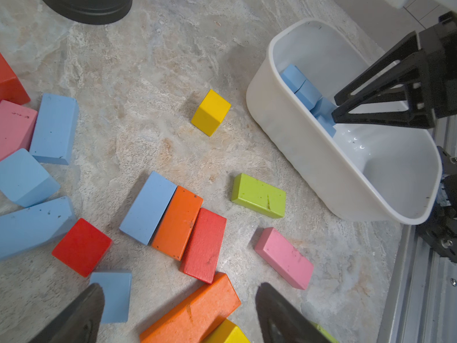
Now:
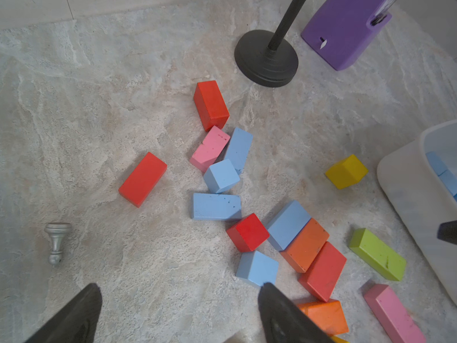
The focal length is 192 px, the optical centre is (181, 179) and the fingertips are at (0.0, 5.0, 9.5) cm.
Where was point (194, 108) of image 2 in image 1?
out of view
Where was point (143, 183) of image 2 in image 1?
out of view
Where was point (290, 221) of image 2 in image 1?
[150, 203]
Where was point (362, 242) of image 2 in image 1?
[240, 191]
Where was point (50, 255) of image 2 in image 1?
out of view
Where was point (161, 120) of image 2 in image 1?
out of view
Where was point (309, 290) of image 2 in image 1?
[192, 277]
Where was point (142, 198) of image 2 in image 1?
out of view
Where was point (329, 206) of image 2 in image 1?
[203, 160]
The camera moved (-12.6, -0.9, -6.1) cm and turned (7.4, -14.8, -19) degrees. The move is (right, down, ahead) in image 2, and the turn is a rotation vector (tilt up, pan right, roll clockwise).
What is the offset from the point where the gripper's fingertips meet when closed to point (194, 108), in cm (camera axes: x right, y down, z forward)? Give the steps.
Same point in image 1: out of view, so can't triangulate
Depth by eye ≈ 28.7 cm
Right of the camera ≈ 1.9 cm
Down from the camera ≈ -10.0 cm
From the fingertips = (right, down, depth) − fingertips = (1.9, -10.0, 28.7) − (0.0, 5.0, 9.5) = (1.9, -15.0, 19.2) cm
Between the fingers? no
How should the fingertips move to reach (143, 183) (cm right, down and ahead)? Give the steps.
Same point in image 1: out of view, so can't triangulate
Depth by eye ≈ 22.4 cm
Right of the camera = (x − centre x) × depth ÷ focal length = (143 − 181) × 22.4 ÷ 192 = -4.4 cm
Down from the camera = (y − centre y) × depth ÷ focal length = (183 − 179) × 22.4 ÷ 192 = 0.5 cm
From the fingertips = (right, down, depth) − fingertips = (-4.4, 0.5, 22.4) − (0.0, 5.0, 9.5) = (-4.4, -4.5, 12.9) cm
Between the fingers? no
